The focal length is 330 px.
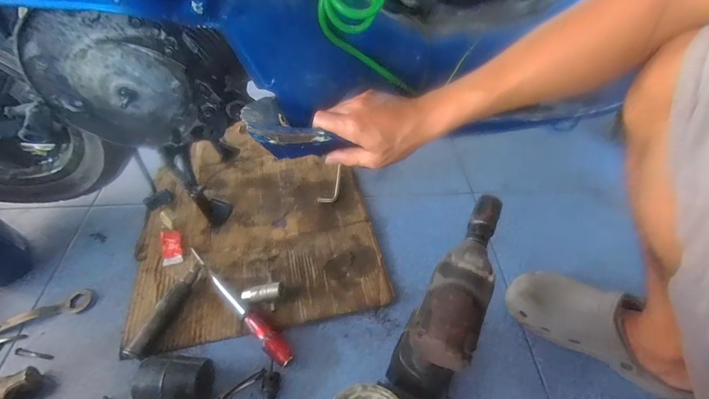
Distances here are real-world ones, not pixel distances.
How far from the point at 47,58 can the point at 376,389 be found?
537 mm

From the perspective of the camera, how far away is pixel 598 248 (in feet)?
2.088

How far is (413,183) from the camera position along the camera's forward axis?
74.0 centimetres

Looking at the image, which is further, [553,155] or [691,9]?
[553,155]

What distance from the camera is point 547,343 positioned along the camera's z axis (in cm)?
53.4

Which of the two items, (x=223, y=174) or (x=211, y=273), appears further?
(x=223, y=174)

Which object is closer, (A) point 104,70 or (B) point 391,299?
(A) point 104,70

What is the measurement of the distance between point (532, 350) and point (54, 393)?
711mm

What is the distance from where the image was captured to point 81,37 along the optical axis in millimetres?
363

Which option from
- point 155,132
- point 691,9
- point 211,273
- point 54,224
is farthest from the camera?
point 54,224

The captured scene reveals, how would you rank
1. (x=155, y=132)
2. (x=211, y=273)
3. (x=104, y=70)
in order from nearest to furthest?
(x=104, y=70), (x=155, y=132), (x=211, y=273)

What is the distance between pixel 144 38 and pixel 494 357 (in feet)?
2.101

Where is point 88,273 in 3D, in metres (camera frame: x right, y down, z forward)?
(-0.472, 0.132, 0.594)

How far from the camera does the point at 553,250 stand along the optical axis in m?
0.653

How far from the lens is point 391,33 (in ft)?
1.522

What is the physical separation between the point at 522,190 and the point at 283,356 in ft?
1.864

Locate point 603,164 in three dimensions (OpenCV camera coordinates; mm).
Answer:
(494, -69, 664)

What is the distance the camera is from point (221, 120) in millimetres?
516

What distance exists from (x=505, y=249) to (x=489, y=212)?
0.302m

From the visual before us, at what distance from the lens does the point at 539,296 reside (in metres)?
0.515

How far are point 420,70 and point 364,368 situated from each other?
17.81 inches

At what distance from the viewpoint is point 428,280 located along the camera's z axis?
599 millimetres

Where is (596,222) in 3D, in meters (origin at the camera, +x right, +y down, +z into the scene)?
(0.473, 0.045, 0.655)
